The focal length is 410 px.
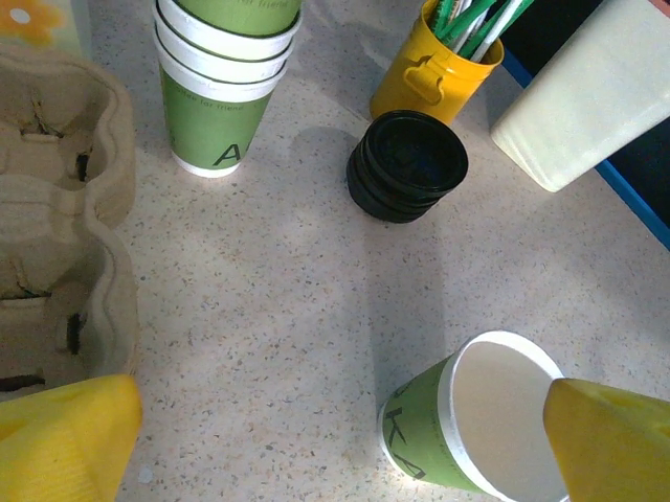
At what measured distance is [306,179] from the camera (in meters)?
0.379

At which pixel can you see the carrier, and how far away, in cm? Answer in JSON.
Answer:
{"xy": [63, 241], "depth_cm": 20.3}

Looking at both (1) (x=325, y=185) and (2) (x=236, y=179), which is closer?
(2) (x=236, y=179)

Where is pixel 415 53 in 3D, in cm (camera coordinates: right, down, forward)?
(7.6, -18.6, 38.2)

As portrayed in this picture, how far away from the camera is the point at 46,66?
23.5cm

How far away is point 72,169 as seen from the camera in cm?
25.3

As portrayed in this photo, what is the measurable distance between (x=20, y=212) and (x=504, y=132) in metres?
0.494

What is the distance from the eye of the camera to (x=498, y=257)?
421 millimetres

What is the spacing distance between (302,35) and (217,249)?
312 mm

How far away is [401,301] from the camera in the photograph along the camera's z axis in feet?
1.156

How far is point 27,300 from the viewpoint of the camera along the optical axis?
21.0 centimetres

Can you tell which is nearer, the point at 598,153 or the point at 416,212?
the point at 416,212

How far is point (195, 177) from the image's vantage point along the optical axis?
0.338 meters

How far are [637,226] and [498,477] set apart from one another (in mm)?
507

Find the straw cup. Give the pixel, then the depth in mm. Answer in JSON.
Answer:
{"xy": [429, 68], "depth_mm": 375}

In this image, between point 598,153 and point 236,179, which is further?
point 598,153

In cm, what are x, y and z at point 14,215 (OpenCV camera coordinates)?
(-15.2, -1.6, 19.1)

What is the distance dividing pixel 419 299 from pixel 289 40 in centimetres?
23.0

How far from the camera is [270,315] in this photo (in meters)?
0.305
